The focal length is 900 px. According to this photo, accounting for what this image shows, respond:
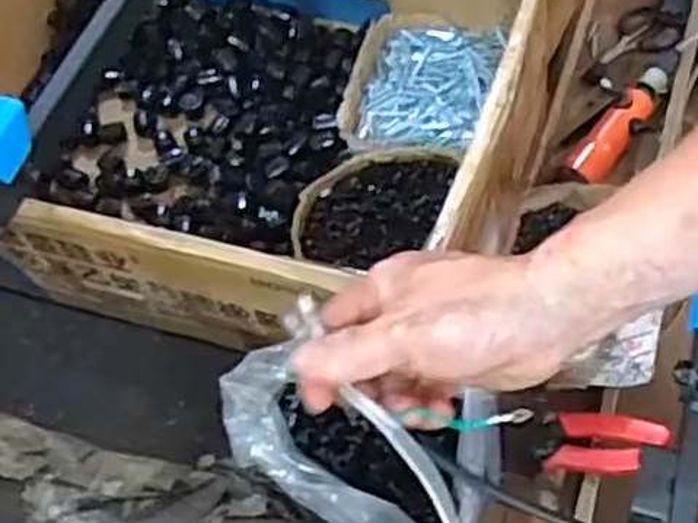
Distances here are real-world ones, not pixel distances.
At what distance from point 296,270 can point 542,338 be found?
225 mm

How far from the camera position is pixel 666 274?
0.42 m

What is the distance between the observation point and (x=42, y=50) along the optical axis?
0.97 m

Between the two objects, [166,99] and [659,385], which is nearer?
[659,385]

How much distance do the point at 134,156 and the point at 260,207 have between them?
16.1 cm

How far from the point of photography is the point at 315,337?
0.49m

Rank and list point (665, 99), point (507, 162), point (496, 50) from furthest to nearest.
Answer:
1. point (665, 99)
2. point (496, 50)
3. point (507, 162)

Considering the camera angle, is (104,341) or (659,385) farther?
(104,341)

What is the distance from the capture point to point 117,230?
66.5cm

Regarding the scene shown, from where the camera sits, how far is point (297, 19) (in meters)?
0.92

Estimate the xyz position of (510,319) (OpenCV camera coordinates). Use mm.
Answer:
(80, 28, 436)

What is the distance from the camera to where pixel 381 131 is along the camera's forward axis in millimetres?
809

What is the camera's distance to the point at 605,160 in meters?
0.85

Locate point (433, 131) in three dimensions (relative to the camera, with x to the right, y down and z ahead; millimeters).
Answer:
(76, -116, 791)

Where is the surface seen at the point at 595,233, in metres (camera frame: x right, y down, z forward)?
(0.120, -0.013, 0.427)

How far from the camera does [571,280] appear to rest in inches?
16.87

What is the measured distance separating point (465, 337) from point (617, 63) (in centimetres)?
60.1

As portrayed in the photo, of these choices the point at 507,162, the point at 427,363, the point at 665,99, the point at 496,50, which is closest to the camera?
the point at 427,363

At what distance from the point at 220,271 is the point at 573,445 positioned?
0.31 metres

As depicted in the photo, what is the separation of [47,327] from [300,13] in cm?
37.8

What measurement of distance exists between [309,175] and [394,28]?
0.17m

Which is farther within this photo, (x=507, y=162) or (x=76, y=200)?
(x=76, y=200)

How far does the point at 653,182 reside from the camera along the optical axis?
1.380ft
